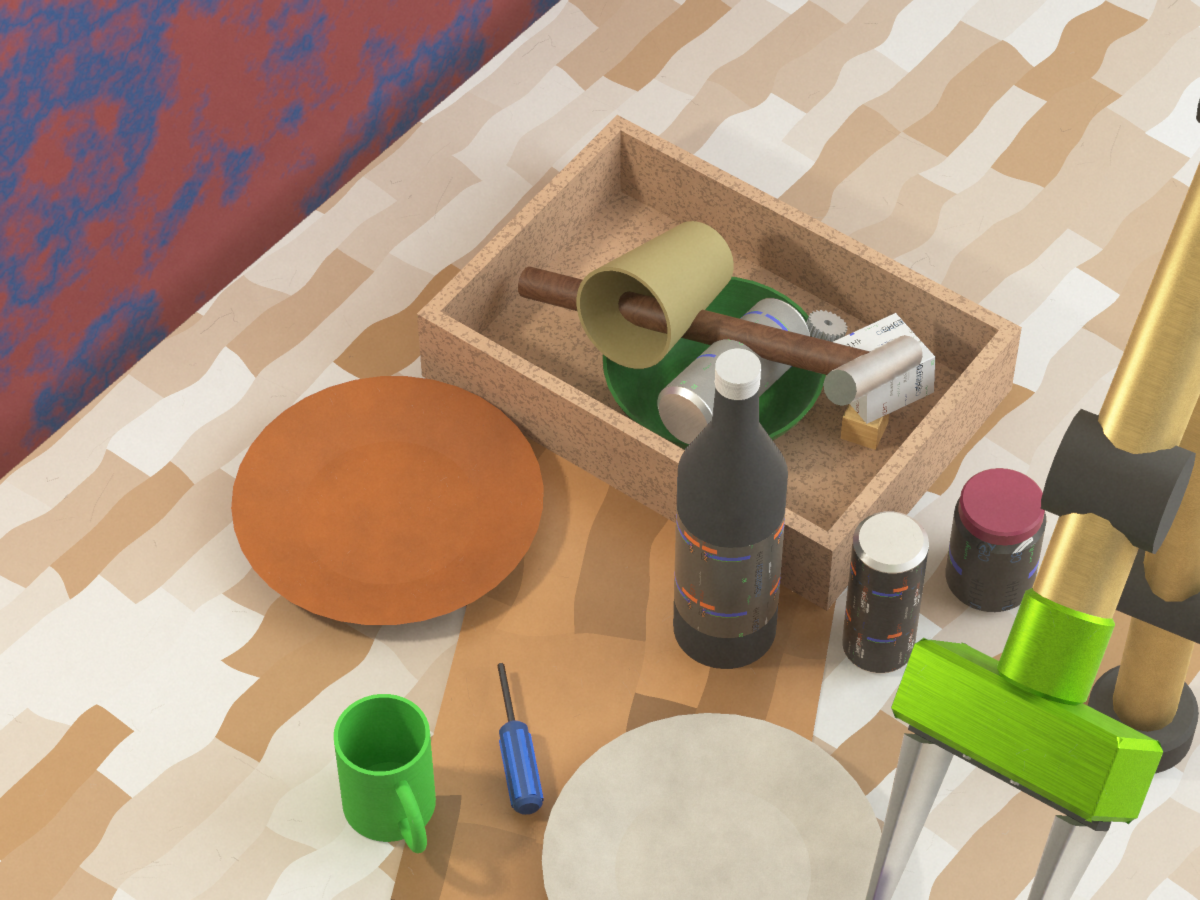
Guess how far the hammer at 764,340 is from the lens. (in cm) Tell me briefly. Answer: Depth: 229 centimeters.
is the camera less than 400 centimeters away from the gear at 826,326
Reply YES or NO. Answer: YES
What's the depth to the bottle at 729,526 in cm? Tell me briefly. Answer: Approximately 210 centimeters.
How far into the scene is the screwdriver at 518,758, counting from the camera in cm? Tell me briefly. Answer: Depth: 217 centimeters.
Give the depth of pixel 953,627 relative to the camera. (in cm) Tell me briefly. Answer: Maybe 226 centimeters.
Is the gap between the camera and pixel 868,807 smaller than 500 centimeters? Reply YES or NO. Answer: YES
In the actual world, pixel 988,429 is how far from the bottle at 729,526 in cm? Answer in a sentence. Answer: That's roughly 35 centimeters.
